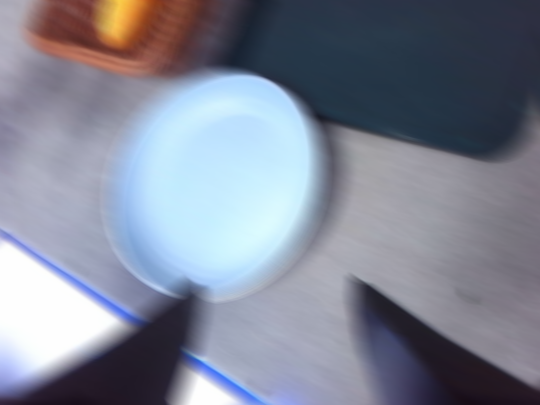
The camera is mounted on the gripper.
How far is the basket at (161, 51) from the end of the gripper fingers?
28.5 centimetres
